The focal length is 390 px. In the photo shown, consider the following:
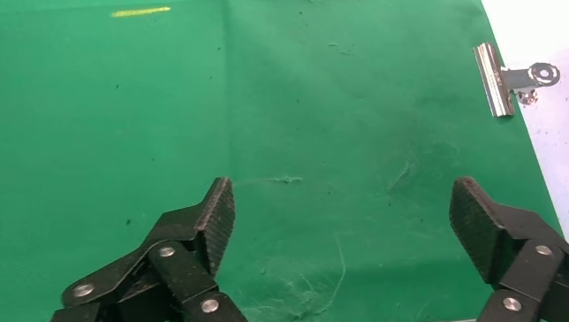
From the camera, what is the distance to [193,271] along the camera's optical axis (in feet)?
0.322

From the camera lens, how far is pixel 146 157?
0.307m

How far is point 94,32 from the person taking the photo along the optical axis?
35.9cm

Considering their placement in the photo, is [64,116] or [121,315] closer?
[121,315]

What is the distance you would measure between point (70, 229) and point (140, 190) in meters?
0.053

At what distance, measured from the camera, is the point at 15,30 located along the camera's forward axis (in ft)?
1.186

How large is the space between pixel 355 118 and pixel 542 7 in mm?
235

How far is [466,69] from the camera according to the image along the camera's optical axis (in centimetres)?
33.0

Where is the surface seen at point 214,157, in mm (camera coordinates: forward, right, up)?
(304, -53, 3)

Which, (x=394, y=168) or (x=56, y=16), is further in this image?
(x=56, y=16)

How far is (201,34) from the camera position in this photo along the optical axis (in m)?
0.356

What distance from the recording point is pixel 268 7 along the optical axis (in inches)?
14.43

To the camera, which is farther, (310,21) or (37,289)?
(310,21)

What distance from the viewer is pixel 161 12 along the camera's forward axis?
0.367 meters

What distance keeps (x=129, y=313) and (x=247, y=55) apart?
27.8 centimetres

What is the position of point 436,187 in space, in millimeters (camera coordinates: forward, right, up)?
(285, 117, -21)

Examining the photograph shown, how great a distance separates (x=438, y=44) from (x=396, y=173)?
138 mm

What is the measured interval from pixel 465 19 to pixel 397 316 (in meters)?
0.277

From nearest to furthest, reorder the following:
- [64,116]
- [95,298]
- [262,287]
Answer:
[95,298]
[262,287]
[64,116]

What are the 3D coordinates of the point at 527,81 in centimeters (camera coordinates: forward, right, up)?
(31.9, 21.3, 7.0)

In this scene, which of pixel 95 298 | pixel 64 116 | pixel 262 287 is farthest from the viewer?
pixel 64 116

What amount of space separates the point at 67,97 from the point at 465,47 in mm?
345

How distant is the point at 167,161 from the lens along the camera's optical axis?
0.305 m
